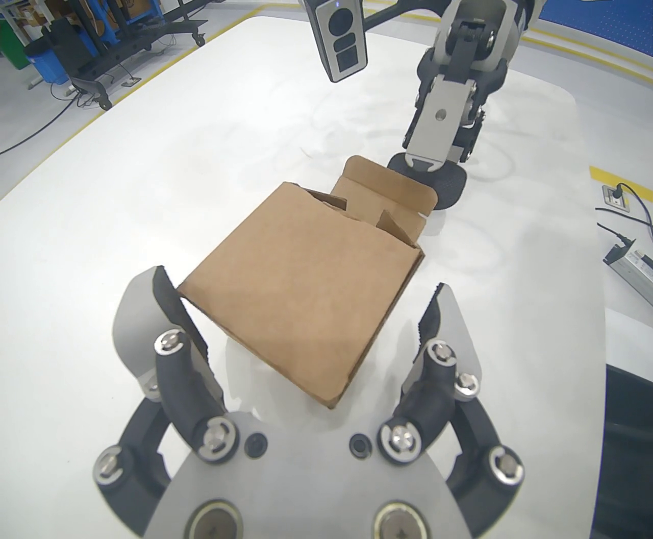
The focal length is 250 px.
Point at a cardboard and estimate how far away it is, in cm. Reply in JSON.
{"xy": [307, 279], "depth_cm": 10.5}
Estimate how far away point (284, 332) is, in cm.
9.6
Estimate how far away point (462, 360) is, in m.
0.085
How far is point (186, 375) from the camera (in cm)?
7.2
